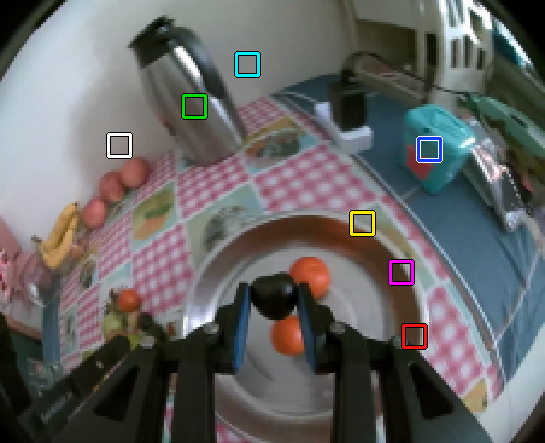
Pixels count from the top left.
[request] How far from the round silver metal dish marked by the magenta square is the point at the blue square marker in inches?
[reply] approximately 5.4 in
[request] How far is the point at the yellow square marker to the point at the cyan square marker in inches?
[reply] approximately 16.7 in
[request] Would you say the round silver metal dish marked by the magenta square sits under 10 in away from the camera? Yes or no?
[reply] yes
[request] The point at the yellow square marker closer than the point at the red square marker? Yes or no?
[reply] no
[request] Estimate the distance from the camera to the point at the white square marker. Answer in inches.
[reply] approximately 14.3 in
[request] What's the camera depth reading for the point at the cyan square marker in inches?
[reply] approximately 13.7 in
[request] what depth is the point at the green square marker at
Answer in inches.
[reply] approximately 10.0 in
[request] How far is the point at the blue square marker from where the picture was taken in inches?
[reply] approximately 6.4 in
